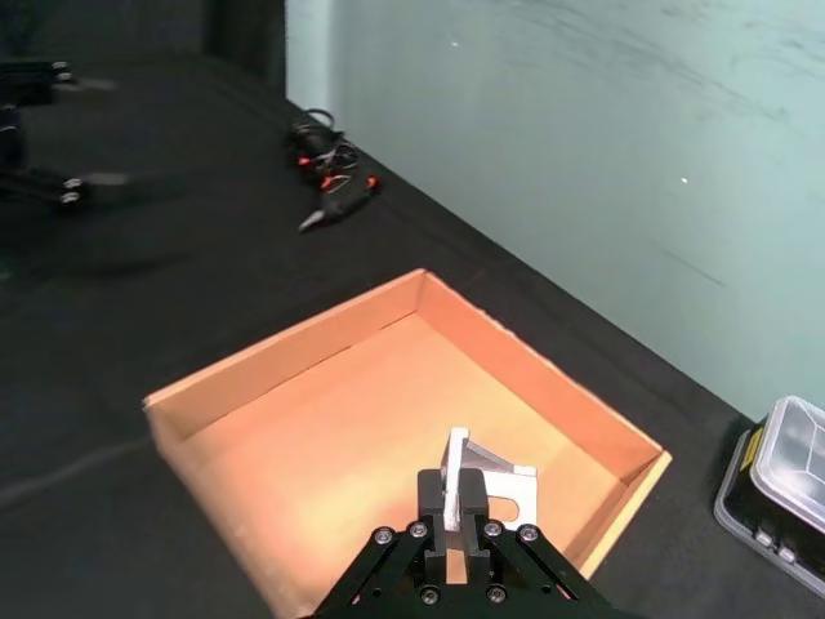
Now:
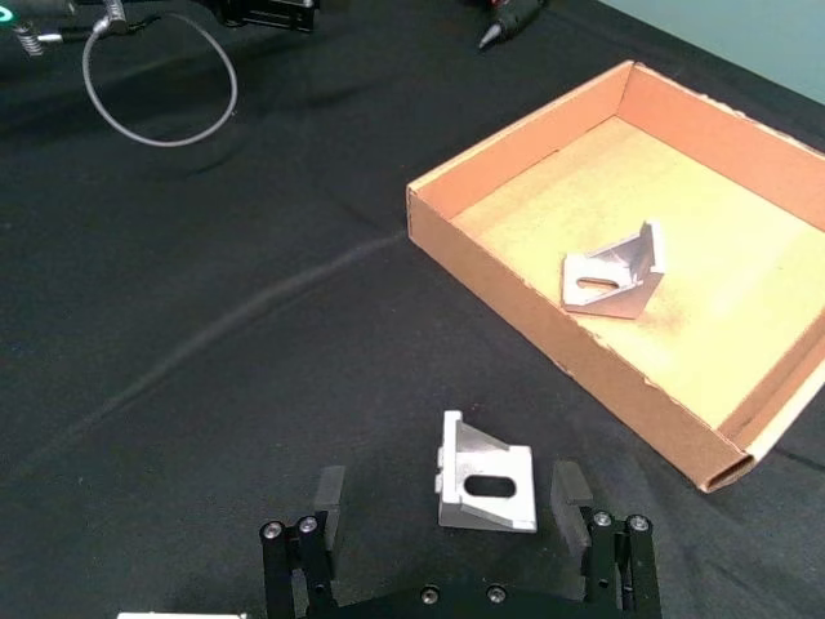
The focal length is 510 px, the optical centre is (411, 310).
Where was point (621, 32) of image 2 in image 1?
[443, 228]
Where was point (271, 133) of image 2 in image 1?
[42, 303]
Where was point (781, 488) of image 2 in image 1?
out of view
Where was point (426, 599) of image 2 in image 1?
on the gripper
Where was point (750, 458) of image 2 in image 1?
out of view
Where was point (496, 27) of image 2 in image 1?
[319, 213]
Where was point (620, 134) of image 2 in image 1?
[415, 334]
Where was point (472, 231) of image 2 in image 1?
[231, 440]
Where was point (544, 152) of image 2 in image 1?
[332, 351]
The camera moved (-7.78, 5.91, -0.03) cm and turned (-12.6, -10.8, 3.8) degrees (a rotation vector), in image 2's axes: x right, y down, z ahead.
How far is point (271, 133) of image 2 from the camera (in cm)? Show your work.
Match in image 1: (42, 303)
Lens distortion: small
Without the rotation = (42, 303) rotated by (12.6, 10.8, -3.8) degrees = (163, 215)
Parallax in x = 163 - 271 = -108 px
Pixels from centre = 163 - 411 = -248 px
Depth = (focal length * move right - pixels from centre * move ahead) / parallax = (510 * (-7.78) - (-248) * (-0.03)) / (-108) = (-3967.8 - 7.44) / (-108) = -3975.24 / (-108) = 36.8 cm
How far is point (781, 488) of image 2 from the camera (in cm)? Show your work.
Match in image 1: out of view, so can't triangulate
Depth by eye: about 21.8 cm
